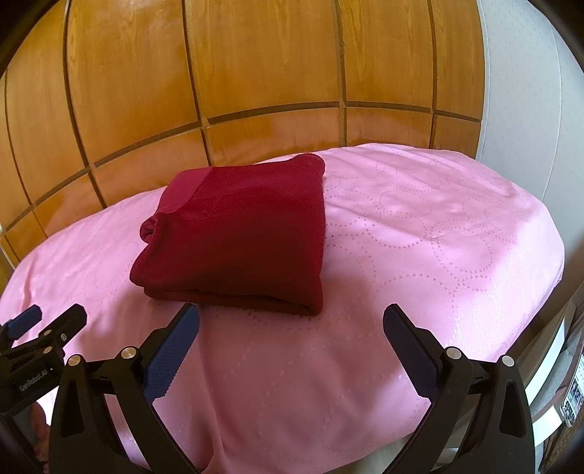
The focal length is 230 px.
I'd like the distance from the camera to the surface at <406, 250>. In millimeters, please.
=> around 239 mm
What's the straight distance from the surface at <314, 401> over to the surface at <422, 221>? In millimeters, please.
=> around 272 mm
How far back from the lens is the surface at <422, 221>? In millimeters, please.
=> around 284 mm
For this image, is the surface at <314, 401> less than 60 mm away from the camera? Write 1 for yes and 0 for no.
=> 0
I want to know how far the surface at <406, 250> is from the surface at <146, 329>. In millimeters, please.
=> around 301 mm
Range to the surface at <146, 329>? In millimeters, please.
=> around 187 mm
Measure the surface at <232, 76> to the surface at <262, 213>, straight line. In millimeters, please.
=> around 430 mm
